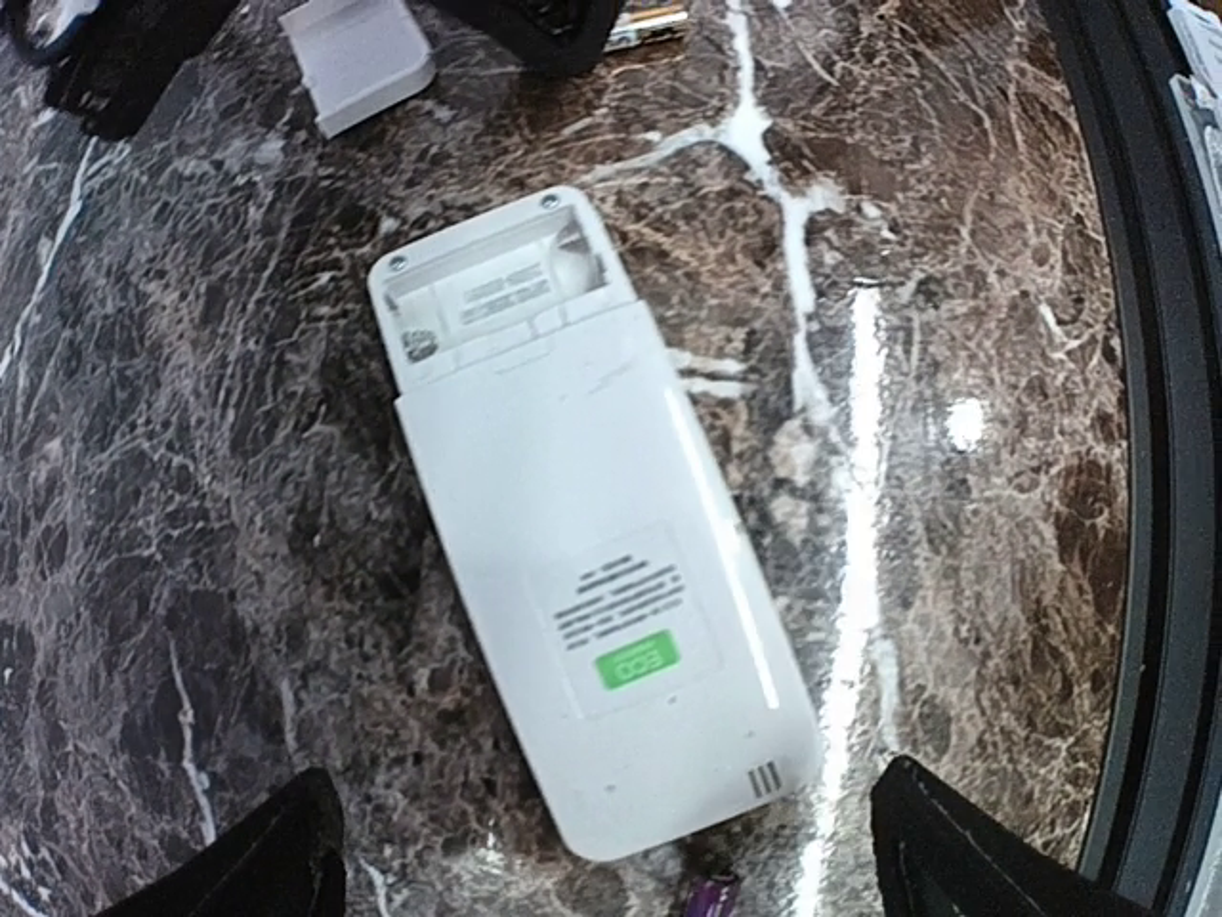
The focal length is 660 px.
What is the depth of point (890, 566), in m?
0.134
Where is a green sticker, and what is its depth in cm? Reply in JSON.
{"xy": [652, 654], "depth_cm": 11.7}
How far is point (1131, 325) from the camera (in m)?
0.139
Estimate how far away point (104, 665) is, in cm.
13.9
